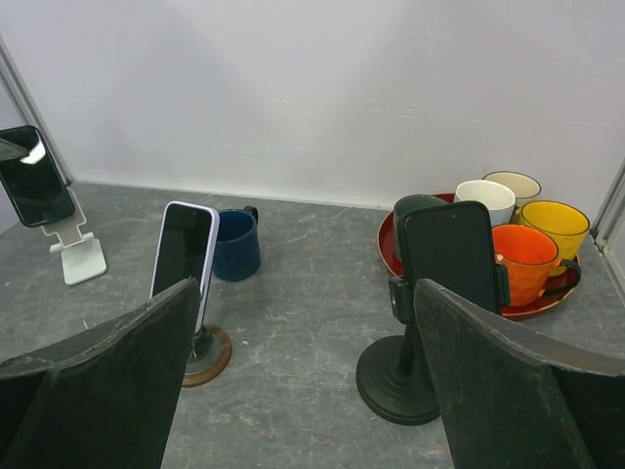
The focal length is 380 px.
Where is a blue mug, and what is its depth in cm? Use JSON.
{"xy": [237, 248], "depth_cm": 57.0}
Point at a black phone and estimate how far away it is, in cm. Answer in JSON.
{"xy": [445, 239], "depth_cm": 30.0}
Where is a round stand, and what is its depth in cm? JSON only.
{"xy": [211, 351], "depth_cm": 49.6}
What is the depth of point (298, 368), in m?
0.48
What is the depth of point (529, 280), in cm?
49.0
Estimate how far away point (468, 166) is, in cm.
69.1
